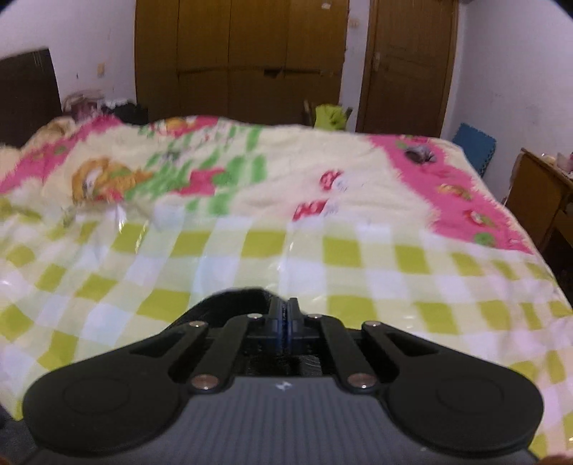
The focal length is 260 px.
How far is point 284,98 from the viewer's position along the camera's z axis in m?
1.755

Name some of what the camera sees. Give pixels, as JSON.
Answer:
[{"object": "brown wooden side table", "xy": [537, 193]}]

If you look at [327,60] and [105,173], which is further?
[327,60]

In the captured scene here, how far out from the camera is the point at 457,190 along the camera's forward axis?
59.8cm

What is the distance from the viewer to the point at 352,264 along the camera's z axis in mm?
328

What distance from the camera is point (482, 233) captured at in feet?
1.462

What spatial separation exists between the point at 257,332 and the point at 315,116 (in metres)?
1.812

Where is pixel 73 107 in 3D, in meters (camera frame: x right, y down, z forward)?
(-1.139, -0.718, 0.967)

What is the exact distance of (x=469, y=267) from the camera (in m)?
0.348

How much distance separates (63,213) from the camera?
16.06 inches

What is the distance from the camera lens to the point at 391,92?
2051mm

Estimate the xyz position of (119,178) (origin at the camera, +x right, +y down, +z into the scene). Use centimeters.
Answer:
(-36.0, -13.3, 49.5)

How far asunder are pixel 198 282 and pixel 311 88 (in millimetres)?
1837

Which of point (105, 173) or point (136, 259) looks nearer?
point (136, 259)

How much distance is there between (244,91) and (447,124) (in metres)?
1.973

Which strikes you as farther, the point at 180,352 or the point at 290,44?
the point at 290,44

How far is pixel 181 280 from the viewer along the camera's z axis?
31.4 centimetres

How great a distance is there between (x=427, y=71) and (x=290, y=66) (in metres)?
1.393
